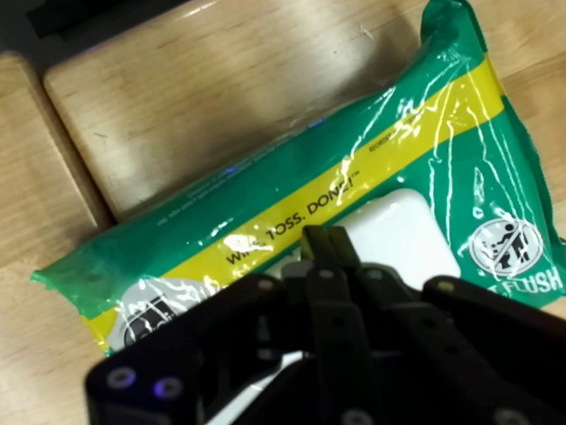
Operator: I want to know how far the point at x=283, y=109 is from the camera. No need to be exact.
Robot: 225 mm
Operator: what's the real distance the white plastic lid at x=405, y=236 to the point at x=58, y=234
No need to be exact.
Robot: 176 mm
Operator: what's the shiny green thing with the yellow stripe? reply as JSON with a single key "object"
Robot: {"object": "pack of wipes"}
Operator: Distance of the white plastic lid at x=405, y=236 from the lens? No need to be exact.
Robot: 195 mm
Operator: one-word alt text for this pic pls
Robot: Wipes
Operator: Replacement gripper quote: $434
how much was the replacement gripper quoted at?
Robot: The replacement gripper was quoted at $434.
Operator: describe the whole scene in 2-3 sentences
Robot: A green and yellow soft pack of wipes with a white plastic lid lies at an angle on a light wooden surface. A black gripper reaches in from the bottom of the frame and covers part of the pack. There's a dark gap in the wood along the left side and something black at the top left.
